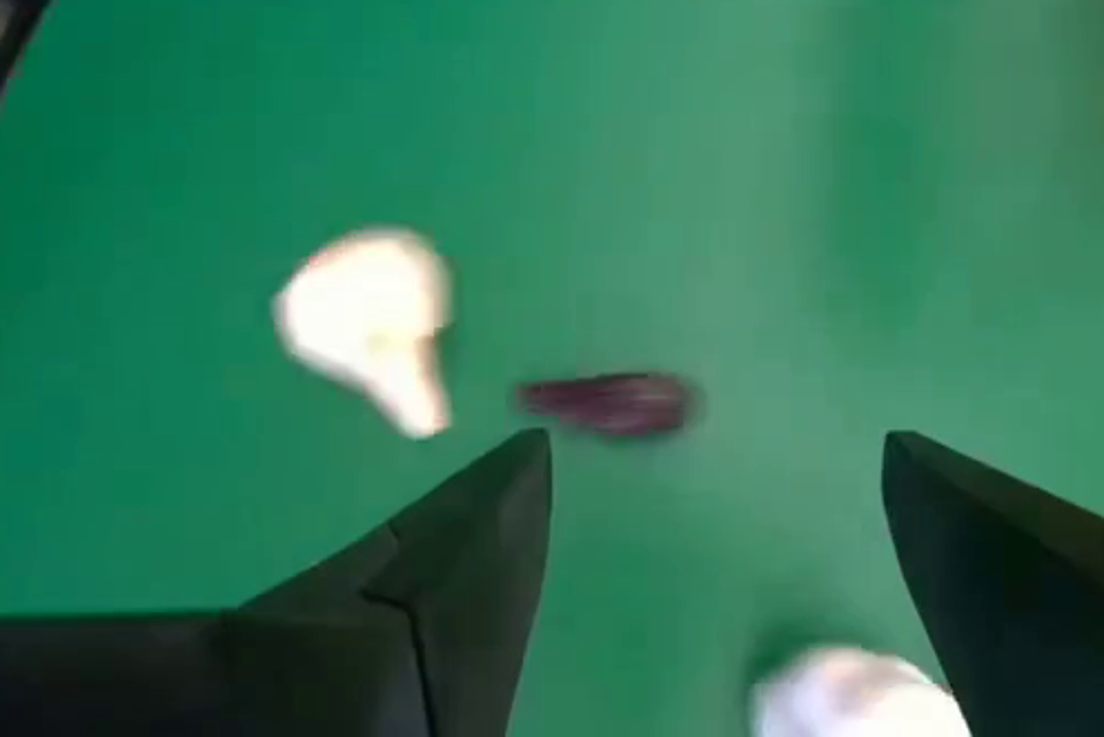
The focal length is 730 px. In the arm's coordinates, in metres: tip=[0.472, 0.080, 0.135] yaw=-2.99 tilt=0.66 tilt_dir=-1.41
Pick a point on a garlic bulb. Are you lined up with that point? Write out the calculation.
Garlic bulb: pixel (370, 326)
Where the gripper would land if lowered straight down: (688, 519)
Offset right in the image ≈ -0.095 m
Offset up in the image ≈ 0.052 m
Image right, in the arm's axes = (cos(yaw), sin(yaw)) = (cos(-2.99), sin(-2.99)) = (-0.989, -0.151)
Image up, in the arm's axes = (-sin(yaw), cos(yaw)) = (0.151, -0.989)
Move = offset right · image right + offset up · image up = -0.095 · (-0.989, -0.151) + 0.052 · (0.151, -0.989) = (0.102, -0.037) m
Target = tip + move = (0.472, 0.080) + (0.102, -0.037) = (0.574, 0.043) m
Length of the move = √(0.102² + (-0.037)²) = 0.109 m
Lined up (within 0.02 m)? 0.109 ≥ 0.02, so no
